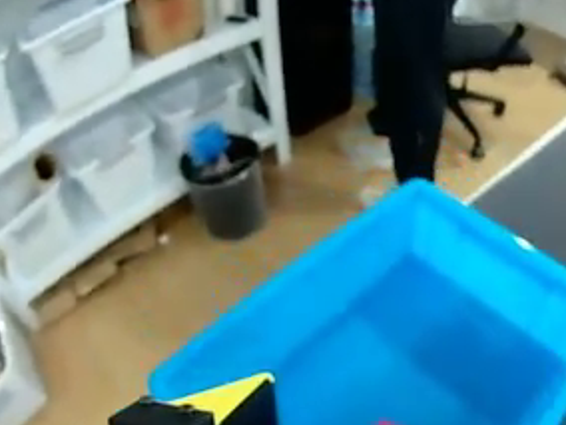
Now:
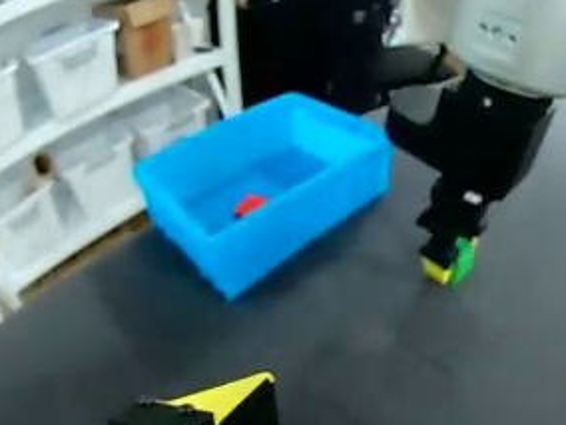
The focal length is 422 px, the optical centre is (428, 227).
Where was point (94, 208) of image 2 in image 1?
[112, 206]
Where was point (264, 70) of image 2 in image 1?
[308, 44]
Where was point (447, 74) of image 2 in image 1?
[521, 58]
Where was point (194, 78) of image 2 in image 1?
[226, 54]
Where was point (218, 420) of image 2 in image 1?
on the gripper
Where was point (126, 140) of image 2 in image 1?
[146, 130]
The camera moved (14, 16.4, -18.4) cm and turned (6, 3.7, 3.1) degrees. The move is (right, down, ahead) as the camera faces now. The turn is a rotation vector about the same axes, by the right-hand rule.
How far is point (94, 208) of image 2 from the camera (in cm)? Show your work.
Match in image 1: (112, 206)
Lens distortion: too large to triangulate
Estimated depth ≈ 111.3 cm
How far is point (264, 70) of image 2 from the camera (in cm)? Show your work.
Match in image 1: (308, 44)
Lens distortion: too large to triangulate
Estimated depth ≈ 163.5 cm
